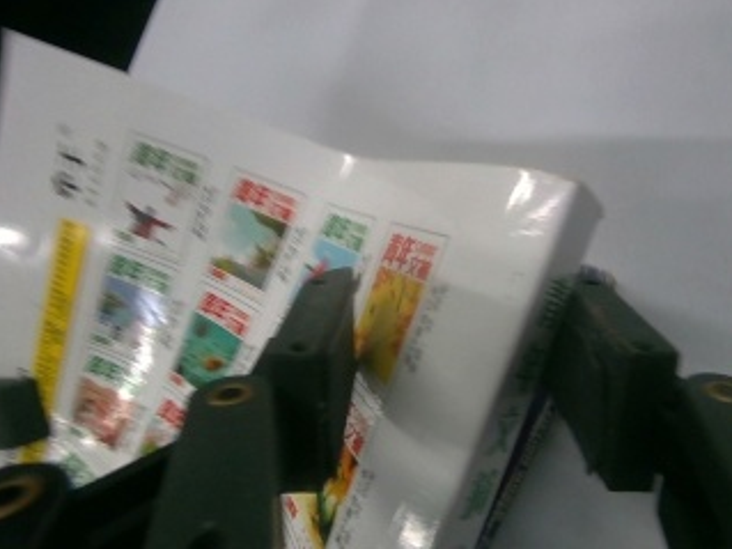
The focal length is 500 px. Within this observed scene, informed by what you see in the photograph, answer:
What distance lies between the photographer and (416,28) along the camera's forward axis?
0.201m

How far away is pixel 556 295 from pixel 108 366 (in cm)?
15.2

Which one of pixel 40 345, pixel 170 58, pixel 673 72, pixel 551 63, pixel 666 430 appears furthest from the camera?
pixel 170 58

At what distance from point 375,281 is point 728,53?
10.4cm

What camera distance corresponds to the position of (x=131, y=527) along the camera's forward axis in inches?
2.47

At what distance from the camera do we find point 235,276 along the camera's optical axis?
152 mm

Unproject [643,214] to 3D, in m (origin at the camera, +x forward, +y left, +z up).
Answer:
(0.120, -0.070, 0.015)

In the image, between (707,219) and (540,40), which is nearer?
(707,219)

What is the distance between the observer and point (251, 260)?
149mm

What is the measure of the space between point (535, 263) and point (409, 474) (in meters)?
0.053

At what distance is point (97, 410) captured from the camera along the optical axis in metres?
0.178

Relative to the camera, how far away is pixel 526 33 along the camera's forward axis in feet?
0.530

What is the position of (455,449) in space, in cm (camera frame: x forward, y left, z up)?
(10.0, -1.8, -3.5)

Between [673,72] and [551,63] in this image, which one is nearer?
[673,72]

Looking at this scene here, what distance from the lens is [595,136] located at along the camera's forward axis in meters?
0.135

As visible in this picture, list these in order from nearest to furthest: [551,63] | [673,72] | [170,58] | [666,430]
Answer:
[666,430] < [673,72] < [551,63] < [170,58]

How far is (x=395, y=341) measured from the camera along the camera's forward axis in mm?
112

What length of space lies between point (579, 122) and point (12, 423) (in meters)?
0.208

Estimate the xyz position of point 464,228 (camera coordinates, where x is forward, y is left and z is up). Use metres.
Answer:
(0.105, -0.021, 0.010)

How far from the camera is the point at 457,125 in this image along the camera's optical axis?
171mm

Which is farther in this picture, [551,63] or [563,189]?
[551,63]
